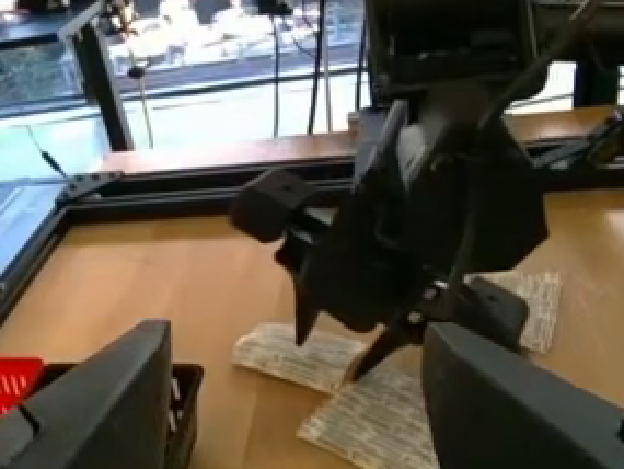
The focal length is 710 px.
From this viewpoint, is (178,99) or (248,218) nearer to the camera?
(248,218)

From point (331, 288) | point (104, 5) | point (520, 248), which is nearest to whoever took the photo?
point (520, 248)

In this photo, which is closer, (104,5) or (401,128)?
(401,128)

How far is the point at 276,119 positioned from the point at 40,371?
2331mm

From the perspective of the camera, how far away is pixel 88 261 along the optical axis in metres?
0.659

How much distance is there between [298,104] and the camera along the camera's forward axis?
2.891 meters

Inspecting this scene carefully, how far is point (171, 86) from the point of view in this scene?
3274 mm

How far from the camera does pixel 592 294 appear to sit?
1.747 ft

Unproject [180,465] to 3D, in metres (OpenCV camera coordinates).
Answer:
(-0.079, 0.137, 0.416)

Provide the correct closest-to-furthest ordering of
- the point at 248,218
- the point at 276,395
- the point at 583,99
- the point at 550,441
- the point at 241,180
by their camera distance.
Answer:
the point at 550,441
the point at 248,218
the point at 276,395
the point at 241,180
the point at 583,99

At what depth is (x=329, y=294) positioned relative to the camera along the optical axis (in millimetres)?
392

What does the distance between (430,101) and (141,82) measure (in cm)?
294.7

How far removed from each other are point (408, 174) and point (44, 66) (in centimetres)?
325.8

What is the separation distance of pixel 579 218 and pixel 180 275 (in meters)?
0.343

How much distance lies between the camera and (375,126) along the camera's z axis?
25.66 inches

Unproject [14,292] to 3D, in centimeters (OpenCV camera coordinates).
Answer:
(-26.9, 5.2, 61.1)

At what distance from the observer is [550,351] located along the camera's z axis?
19.23 inches

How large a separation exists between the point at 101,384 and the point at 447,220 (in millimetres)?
265

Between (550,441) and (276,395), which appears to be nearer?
(550,441)

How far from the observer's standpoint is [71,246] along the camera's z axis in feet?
2.258

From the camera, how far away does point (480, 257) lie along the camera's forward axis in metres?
0.330

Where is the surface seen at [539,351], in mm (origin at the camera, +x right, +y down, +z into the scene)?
(148, 77, 488)

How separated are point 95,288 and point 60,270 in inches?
2.27
